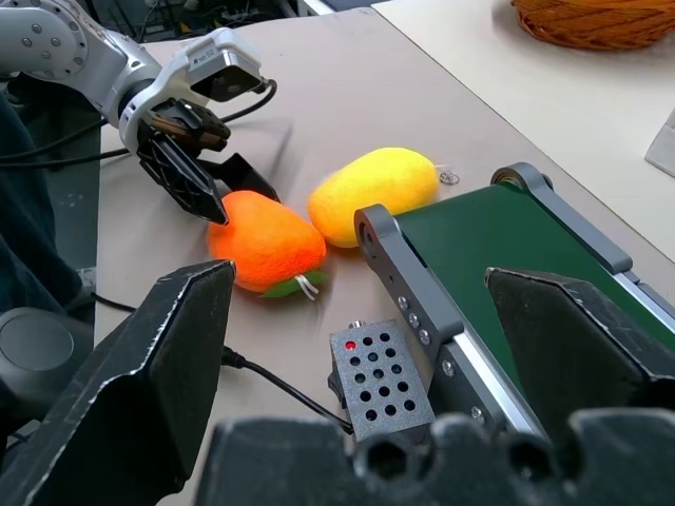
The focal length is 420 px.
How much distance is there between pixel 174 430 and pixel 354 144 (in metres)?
0.350

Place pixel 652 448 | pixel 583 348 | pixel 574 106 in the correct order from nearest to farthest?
pixel 652 448 → pixel 583 348 → pixel 574 106

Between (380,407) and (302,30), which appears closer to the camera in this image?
(380,407)

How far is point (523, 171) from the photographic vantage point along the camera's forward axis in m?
0.248

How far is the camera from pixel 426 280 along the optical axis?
200mm

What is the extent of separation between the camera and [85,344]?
369 millimetres

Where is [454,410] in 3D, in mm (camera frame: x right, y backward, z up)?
(55, -190, -73)

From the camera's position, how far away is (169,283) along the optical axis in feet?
0.248

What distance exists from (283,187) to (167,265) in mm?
113

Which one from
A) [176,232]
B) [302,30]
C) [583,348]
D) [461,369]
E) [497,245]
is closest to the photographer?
[583,348]

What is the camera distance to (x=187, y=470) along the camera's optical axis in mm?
69

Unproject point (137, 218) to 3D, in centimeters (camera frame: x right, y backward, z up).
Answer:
(-15.8, -33.6, 2.7)

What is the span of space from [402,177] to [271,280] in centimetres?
11.6

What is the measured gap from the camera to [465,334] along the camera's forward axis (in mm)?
184

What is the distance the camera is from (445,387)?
0.192m

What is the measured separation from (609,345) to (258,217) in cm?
22.3

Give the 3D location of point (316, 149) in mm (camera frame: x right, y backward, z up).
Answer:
(-15, -385, 95)

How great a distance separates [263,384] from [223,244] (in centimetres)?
9.1

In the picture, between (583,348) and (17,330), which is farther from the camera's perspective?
(17,330)

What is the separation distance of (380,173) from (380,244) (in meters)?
0.088

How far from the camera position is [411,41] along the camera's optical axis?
542mm

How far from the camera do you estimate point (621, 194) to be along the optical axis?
33.2 centimetres

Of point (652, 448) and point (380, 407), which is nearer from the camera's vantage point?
point (652, 448)
